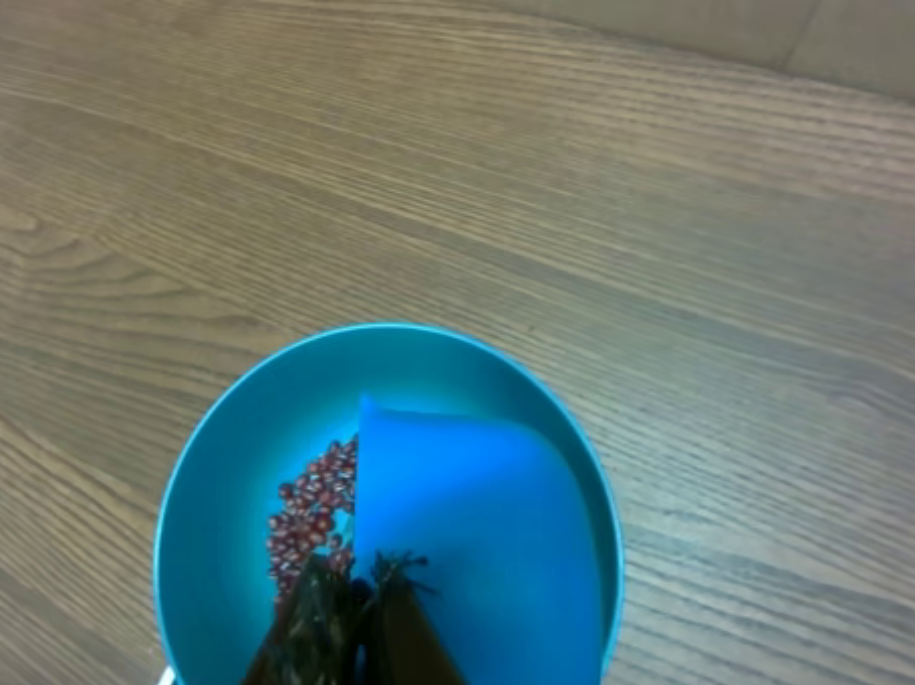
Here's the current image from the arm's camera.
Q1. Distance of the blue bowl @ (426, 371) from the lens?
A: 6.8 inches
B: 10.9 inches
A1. B

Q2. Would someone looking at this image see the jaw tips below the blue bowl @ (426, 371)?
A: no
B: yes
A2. B

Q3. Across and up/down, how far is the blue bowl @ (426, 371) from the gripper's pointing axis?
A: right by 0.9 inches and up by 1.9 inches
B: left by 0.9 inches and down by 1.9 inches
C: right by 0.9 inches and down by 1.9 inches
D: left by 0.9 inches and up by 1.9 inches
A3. C

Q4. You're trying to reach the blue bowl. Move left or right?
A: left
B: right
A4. B

